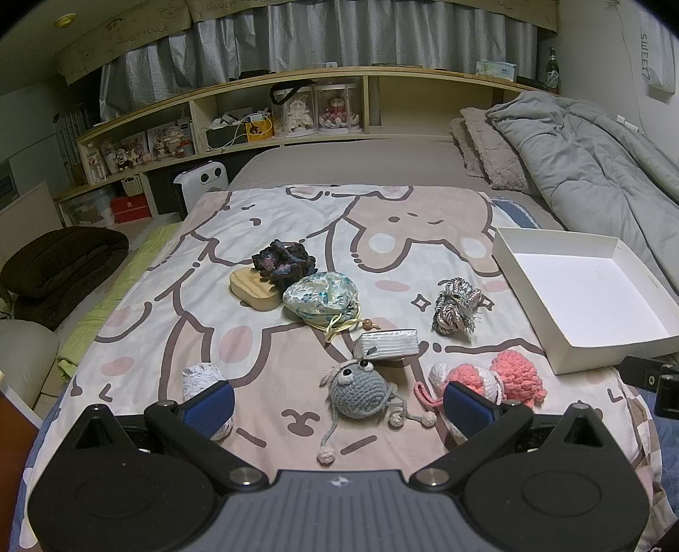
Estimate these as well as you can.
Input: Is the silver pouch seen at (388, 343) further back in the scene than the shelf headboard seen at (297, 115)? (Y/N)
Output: N
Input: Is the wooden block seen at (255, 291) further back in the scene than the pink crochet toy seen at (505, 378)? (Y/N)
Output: Y
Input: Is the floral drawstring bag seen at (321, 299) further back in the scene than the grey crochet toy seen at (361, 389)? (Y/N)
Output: Y
